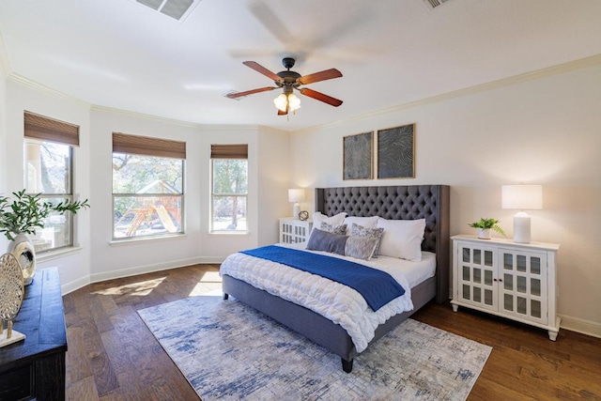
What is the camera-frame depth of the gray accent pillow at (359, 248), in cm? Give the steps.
Opposite edges: (344, 247), (377, 246)
Physical size across the view ~ 39.1 cm
Size in the image = sqrt((377 - 344)**2 + (247 - 246)**2) = 33 px
Focal length ~ 270 px
Distance from the camera = focal length * physical size / size in the image = 270 * 39.1 / 33 = 319.9 cm
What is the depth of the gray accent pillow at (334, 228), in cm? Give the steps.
Opposite edges: (319, 226), (346, 229)
Physical size across the view ~ 38.1 cm
Size in the image = sqrt((346 - 319)**2 + (229 - 226)**2) = 27 px
Distance from the camera = focal length * physical size / size in the image = 270 * 38.1 / 27 = 381.0 cm
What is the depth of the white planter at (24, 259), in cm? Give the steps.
Opposite edges: (10, 241), (31, 282)
Physical size across the view ~ 34.2 cm
Size in the image = sqrt((31 - 10)**2 + (282 - 241)**2) = 46 px
Distance from the camera = focal length * physical size / size in the image = 270 * 34.2 / 46 = 200.7 cm
